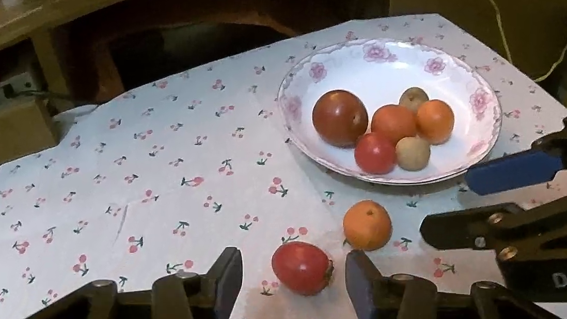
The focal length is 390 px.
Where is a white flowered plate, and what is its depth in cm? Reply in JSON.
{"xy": [472, 99], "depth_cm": 30.1}
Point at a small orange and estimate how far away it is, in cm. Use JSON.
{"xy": [367, 224], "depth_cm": 22.8}
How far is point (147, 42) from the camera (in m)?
0.43
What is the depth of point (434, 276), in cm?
22.1
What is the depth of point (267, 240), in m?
0.25
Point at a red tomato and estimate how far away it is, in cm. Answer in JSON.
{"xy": [301, 267], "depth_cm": 20.9}
